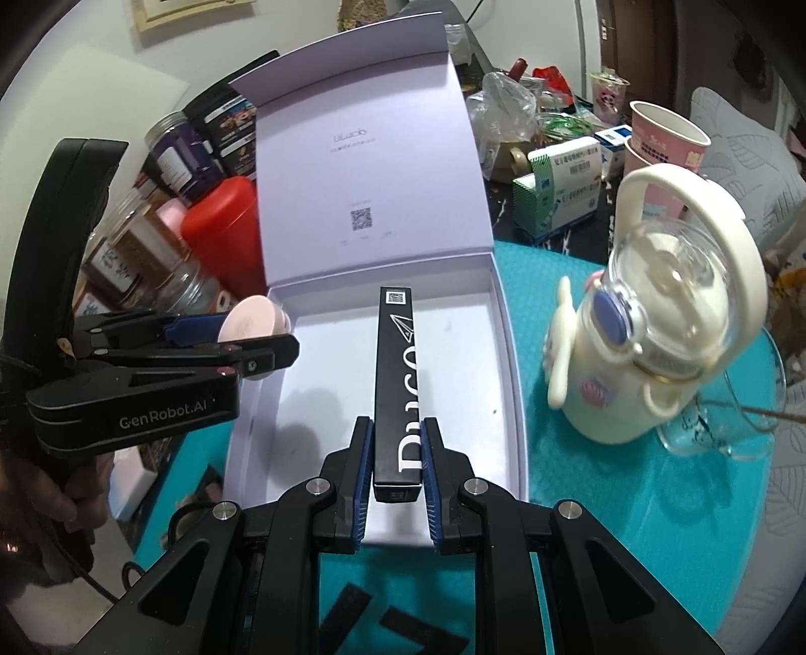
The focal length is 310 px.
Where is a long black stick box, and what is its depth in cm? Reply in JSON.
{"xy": [398, 467], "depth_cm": 10.6}
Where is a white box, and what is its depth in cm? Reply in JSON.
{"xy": [362, 119], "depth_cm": 23.9}
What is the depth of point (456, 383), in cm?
25.6
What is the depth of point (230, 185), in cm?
26.6
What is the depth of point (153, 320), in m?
0.139
